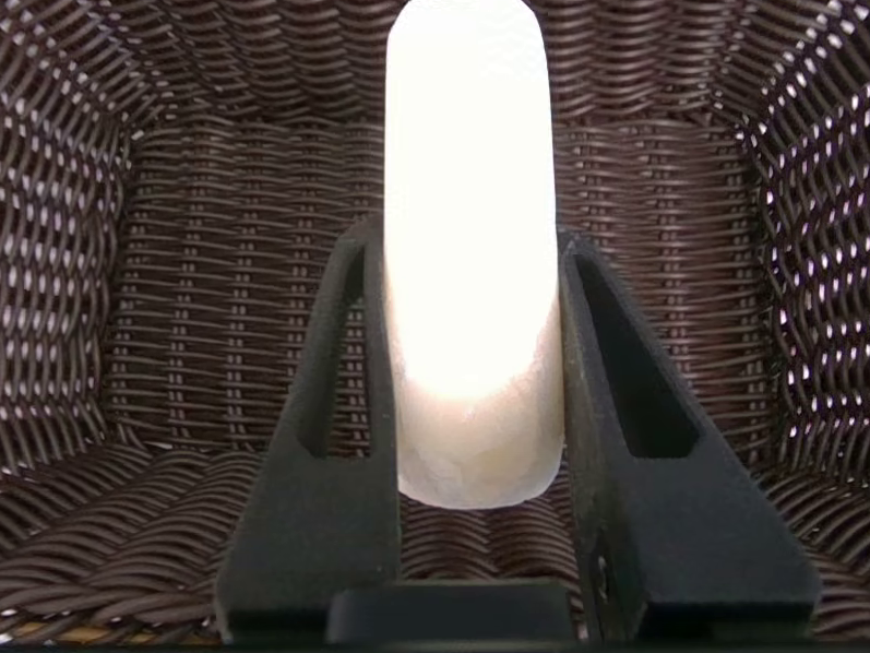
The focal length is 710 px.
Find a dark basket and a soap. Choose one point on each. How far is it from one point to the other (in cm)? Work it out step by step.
Dark basket: pixel (85, 182), depth ≈ 25.1 cm
Soap: pixel (468, 125), depth ≈ 15.4 cm
Difference across the image ≈ 12.9 cm
Depth difference = 25.1 - 15.4 = 9.7 cm
Straight-line distance = √(difference across the image² + depth difference²) = √(12.9² + 9.7²) = 16.1 cm
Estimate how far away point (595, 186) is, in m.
0.258
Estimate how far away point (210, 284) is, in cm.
25.6
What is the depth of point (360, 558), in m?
0.096
